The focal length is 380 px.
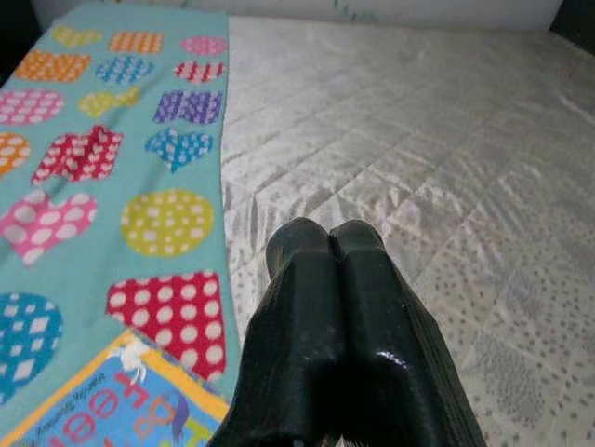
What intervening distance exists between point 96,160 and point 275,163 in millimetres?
301

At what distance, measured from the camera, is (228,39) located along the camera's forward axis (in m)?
1.07

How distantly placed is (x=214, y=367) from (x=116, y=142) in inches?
18.20

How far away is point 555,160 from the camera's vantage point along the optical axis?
779mm

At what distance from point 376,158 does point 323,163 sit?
10.5 cm

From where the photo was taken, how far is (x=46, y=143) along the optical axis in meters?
0.65

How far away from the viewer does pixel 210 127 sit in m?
0.74

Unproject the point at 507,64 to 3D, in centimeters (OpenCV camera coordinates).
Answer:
(63.6, -47.7, 115.0)

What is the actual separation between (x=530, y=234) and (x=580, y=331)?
0.17 metres

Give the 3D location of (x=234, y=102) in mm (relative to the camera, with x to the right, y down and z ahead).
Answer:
(-138, -257, 822)

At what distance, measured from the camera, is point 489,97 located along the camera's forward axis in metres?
0.97

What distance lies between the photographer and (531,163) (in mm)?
763

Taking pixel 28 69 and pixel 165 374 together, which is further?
pixel 28 69

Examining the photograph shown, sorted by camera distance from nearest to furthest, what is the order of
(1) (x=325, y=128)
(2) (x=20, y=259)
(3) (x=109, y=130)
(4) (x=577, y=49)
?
(2) (x=20, y=259)
(3) (x=109, y=130)
(1) (x=325, y=128)
(4) (x=577, y=49)

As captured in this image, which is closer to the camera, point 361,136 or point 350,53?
point 361,136

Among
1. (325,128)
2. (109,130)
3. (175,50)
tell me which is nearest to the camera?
(109,130)

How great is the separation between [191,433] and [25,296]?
26.2 centimetres

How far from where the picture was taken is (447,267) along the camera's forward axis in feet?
1.77

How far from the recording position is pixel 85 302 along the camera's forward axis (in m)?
0.45

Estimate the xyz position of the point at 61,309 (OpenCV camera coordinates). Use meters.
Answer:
(-0.272, 0.101, 0.435)

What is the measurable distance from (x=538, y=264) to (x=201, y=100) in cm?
69.8

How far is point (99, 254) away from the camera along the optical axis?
49.4 cm

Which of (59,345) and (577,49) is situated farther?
(577,49)
